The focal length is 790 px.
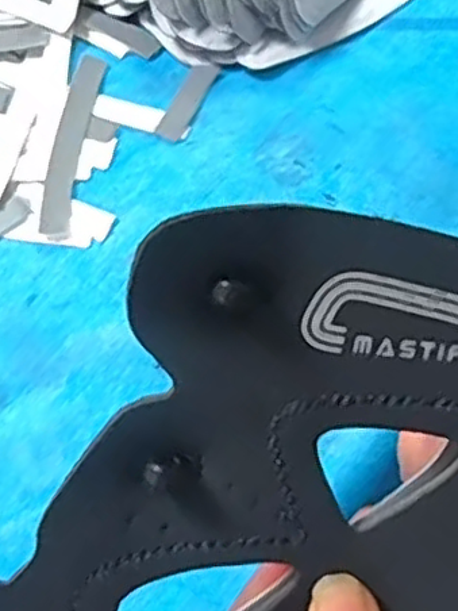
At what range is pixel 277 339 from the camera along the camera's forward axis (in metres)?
0.16

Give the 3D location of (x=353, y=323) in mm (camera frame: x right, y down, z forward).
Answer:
(25, 4, 165)

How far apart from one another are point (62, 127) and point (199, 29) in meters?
0.08

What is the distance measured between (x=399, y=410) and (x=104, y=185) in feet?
0.72

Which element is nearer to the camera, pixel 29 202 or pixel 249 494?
pixel 249 494

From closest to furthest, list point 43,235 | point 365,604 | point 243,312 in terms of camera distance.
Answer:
point 243,312, point 365,604, point 43,235

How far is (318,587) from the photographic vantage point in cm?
18.3

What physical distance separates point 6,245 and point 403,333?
0.724ft

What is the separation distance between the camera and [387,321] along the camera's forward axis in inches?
6.53

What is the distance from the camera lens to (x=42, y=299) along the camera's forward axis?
0.33 m

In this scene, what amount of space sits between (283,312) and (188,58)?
26.2cm

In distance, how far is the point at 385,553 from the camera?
183mm

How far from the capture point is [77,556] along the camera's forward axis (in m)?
0.17

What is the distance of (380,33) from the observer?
0.41m

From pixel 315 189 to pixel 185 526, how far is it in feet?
0.70

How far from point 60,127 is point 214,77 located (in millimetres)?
80

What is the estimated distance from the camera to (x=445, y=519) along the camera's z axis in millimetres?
180

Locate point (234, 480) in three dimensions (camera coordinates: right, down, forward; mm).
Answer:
(1, 38, 173)

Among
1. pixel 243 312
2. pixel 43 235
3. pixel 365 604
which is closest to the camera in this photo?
pixel 243 312

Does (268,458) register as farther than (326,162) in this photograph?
No

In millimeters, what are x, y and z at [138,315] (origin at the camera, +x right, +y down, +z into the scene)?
(-18, 2, 157)

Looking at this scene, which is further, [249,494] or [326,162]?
[326,162]

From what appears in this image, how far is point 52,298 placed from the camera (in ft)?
1.08
